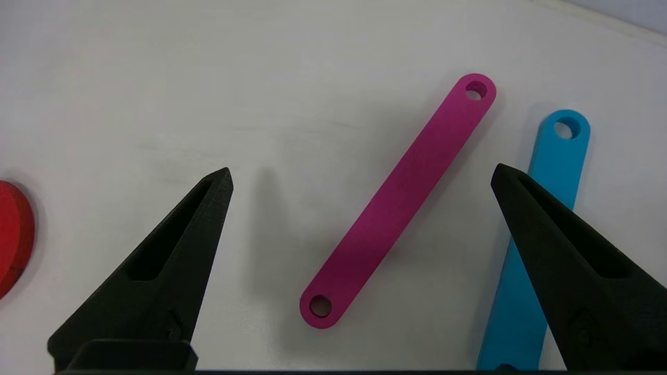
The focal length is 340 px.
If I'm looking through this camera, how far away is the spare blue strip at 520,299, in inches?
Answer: 5.0 inches
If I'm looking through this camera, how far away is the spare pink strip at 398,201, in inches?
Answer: 5.5 inches
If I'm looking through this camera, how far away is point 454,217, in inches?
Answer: 5.7 inches
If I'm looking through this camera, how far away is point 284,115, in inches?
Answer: 6.4 inches
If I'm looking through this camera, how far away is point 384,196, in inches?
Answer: 5.6 inches
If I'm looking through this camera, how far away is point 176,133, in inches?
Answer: 6.6 inches
